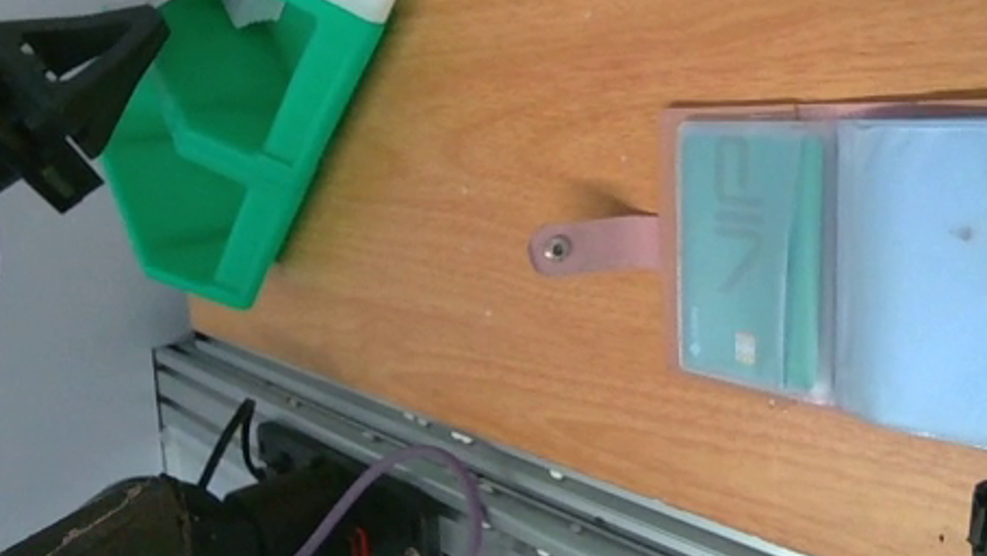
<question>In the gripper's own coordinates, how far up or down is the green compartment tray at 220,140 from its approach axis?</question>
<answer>Move the gripper 8.4 centimetres down.</answer>
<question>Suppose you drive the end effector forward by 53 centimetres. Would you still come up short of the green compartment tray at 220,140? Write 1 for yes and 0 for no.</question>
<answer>0</answer>
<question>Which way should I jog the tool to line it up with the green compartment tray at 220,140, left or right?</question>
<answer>I'm going with left.</answer>
